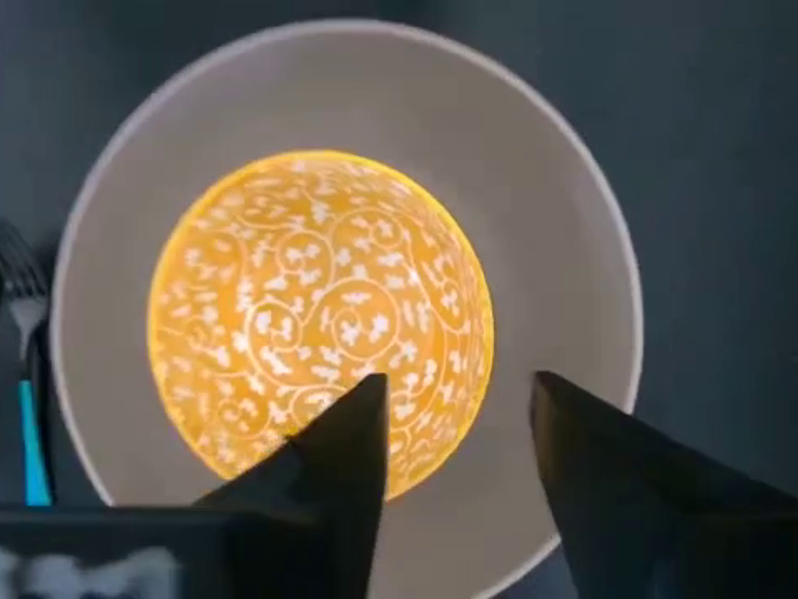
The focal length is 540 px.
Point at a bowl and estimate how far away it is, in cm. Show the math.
Location: (321, 316)
Endpoints: (148, 297), (493, 341)
Apparent size = √((493 - 148)² + (341 - 297)²) = 348 px
True size ≈ 12.0 cm
Distance = focal length · true size / apparent size = 540 · 12.0 / 348 = 18.6 cm
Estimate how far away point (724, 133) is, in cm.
21.2
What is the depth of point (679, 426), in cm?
21.6
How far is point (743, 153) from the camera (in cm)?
21.1
